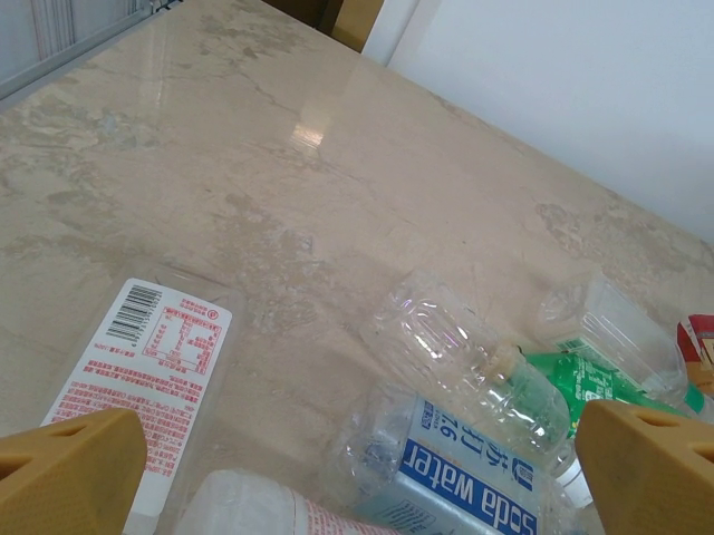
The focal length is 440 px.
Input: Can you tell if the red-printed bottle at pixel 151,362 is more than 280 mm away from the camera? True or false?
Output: False
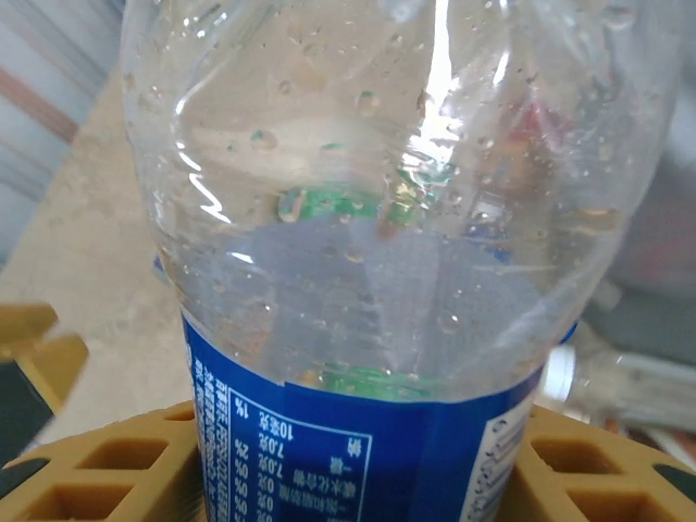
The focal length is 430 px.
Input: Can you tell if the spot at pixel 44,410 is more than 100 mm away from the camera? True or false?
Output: True
